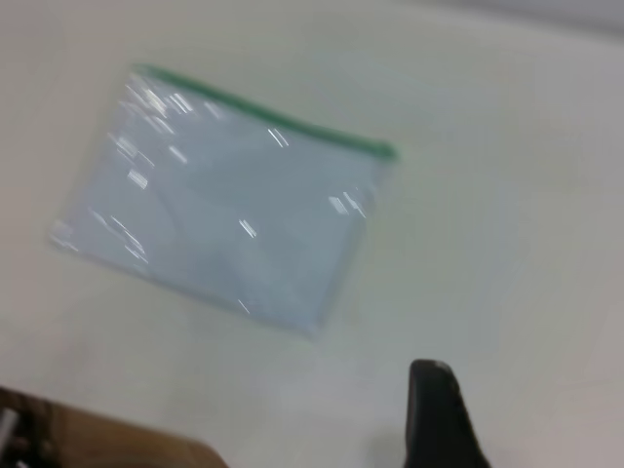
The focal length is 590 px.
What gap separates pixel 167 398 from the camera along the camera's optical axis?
0.566 meters

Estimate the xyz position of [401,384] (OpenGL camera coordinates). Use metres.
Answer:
(0.089, -0.137, -0.560)

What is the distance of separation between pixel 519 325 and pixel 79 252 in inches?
17.51

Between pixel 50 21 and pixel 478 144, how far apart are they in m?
0.514

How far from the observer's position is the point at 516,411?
54.8cm

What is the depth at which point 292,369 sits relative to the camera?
56.9 centimetres

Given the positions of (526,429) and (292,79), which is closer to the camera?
(526,429)

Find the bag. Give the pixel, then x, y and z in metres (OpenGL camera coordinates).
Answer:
[225, 206], at (-0.085, 0.035, -0.623)

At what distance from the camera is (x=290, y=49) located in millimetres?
681

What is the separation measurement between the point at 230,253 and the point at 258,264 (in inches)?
1.26

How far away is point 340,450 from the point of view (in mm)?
545

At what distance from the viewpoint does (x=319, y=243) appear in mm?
605

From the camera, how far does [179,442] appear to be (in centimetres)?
55.4

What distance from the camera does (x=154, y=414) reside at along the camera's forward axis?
0.561 metres

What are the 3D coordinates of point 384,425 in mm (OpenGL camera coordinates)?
(72, -172, -550)

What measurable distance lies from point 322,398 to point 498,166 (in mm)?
299
